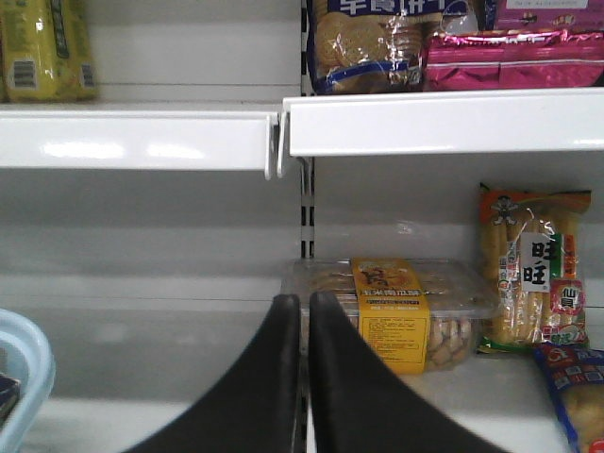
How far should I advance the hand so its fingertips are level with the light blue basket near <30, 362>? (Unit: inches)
6.3 in
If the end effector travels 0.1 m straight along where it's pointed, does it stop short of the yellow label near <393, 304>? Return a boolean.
true
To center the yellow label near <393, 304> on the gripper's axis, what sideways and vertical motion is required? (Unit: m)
right: 0.096 m, then down: 0.192 m
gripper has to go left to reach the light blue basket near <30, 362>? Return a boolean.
true
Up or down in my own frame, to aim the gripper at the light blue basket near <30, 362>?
down
